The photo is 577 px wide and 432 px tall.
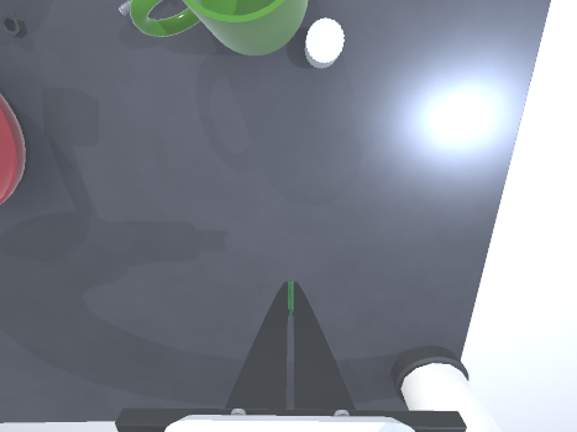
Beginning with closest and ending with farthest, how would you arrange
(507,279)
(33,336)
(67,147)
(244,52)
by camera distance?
(244,52)
(67,147)
(33,336)
(507,279)

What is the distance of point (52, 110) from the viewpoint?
9.50 inches

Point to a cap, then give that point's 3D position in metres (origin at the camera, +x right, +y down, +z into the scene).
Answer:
[324, 42], at (0.027, -0.128, 0.200)

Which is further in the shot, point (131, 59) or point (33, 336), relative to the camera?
point (33, 336)

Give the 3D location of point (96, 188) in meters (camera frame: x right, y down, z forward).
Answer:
(-0.190, -0.027, 0.265)

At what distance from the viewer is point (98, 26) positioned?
0.720ft

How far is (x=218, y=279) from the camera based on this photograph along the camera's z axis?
29.7 centimetres

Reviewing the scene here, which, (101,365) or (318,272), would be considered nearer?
(318,272)

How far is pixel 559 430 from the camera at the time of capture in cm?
161.4

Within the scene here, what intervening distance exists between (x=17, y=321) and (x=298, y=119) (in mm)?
415

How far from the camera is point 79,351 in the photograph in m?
0.338

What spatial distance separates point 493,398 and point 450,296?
74.61 inches

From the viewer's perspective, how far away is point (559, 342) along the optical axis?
4.533 feet

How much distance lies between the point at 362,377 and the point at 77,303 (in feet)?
1.212

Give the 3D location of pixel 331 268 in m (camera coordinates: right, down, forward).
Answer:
(0.049, 0.059, 0.290)

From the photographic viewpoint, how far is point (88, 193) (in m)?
0.267

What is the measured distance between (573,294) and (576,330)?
244 mm

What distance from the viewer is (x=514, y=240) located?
119.1 cm

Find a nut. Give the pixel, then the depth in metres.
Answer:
(9, 26), 0.218 metres
